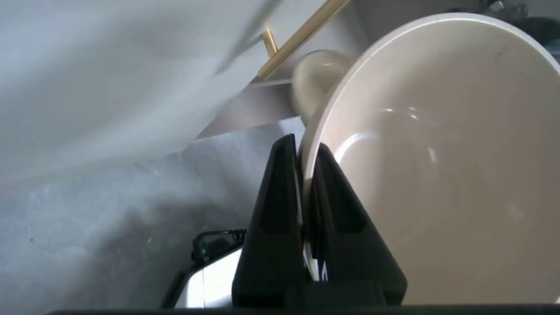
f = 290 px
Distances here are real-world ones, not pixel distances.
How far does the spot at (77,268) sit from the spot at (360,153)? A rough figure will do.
67 centimetres

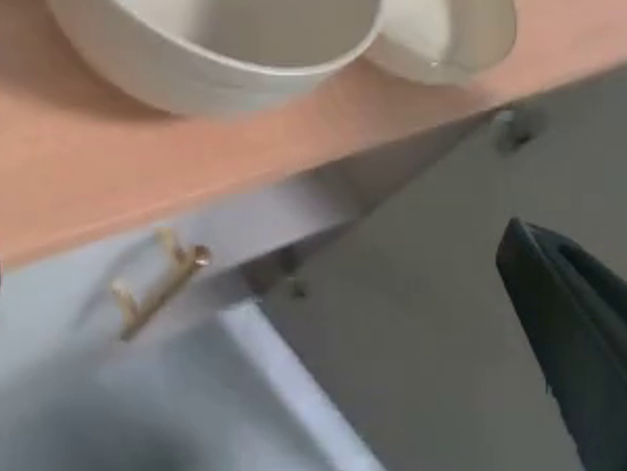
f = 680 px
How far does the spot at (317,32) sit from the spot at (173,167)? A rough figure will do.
9 centimetres

